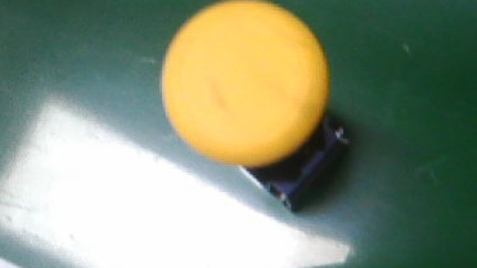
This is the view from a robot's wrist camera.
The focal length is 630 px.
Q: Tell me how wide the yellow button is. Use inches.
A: 1.4 inches.
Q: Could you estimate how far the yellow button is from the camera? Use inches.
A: 5.0 inches.
